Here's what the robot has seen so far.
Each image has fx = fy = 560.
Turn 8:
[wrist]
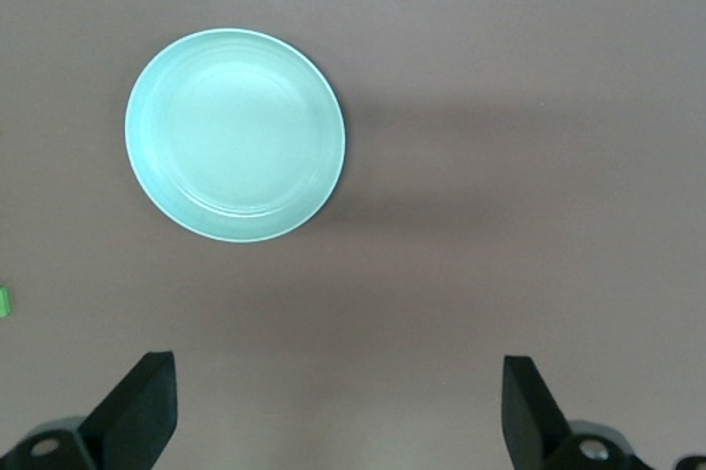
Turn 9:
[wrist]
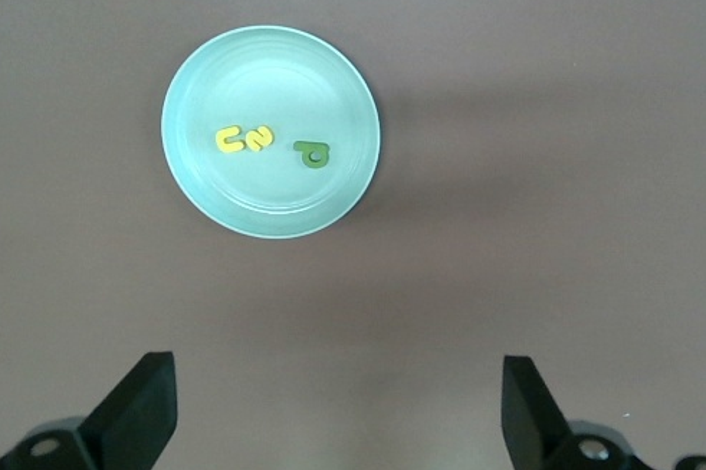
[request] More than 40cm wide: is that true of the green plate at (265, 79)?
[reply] No.
